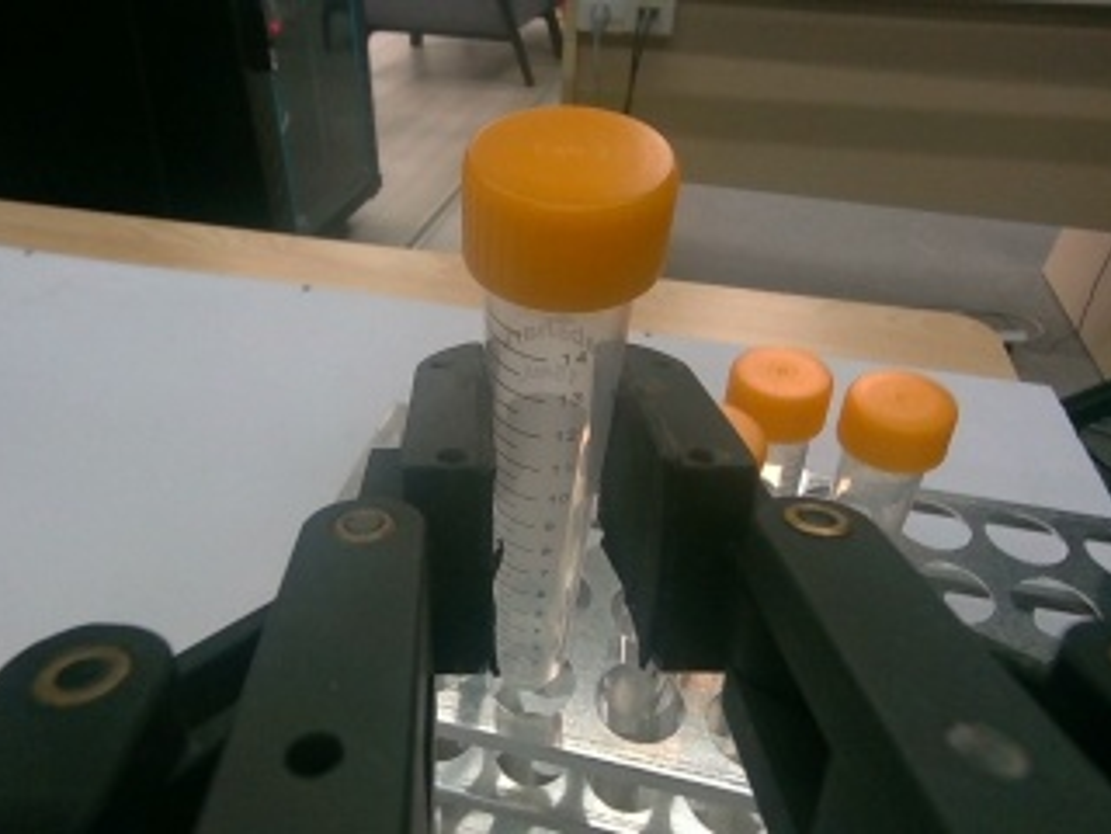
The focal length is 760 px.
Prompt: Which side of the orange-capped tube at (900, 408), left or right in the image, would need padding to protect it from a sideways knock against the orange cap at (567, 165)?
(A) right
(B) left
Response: (B)

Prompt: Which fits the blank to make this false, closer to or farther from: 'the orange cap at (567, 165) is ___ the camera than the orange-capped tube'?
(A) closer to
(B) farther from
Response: (B)

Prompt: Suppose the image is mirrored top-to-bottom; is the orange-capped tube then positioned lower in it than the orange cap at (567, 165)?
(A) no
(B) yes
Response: (A)

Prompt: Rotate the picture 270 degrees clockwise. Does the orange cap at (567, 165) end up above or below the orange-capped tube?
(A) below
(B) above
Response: (A)

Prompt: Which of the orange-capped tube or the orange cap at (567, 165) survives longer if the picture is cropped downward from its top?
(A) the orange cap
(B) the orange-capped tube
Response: (B)

